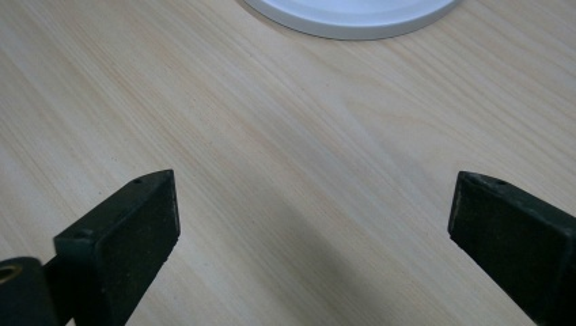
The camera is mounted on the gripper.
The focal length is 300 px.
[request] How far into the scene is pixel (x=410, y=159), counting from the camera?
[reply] about 0.175 metres
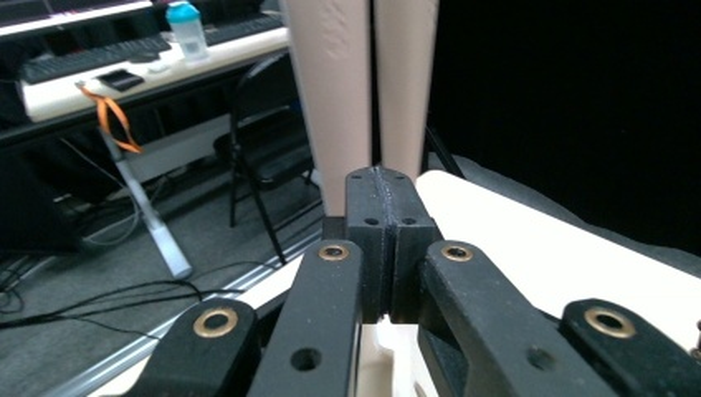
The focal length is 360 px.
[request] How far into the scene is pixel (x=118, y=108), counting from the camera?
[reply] about 0.828 metres
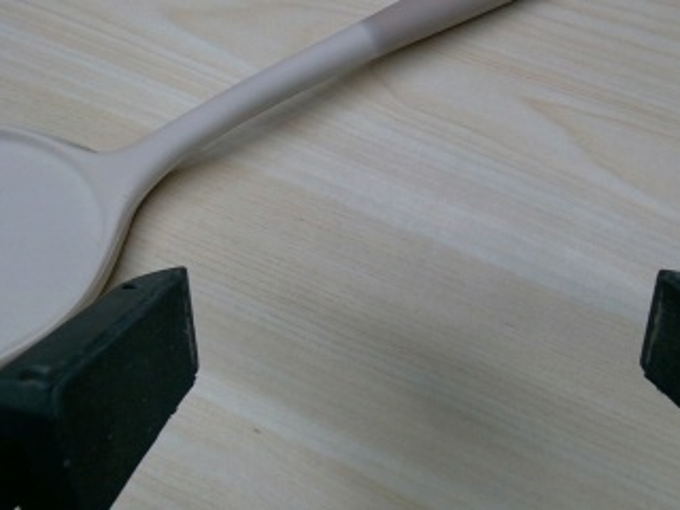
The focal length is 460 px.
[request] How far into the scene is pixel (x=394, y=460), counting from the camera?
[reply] about 0.146 metres
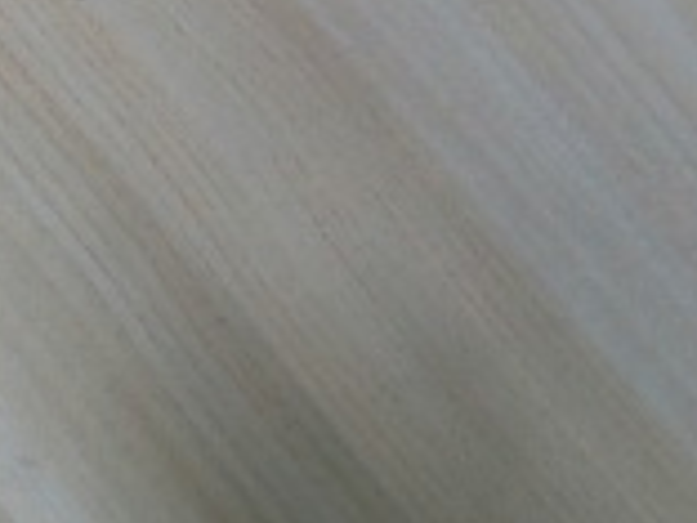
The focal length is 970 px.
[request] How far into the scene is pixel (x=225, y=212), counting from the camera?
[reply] about 0.145 metres
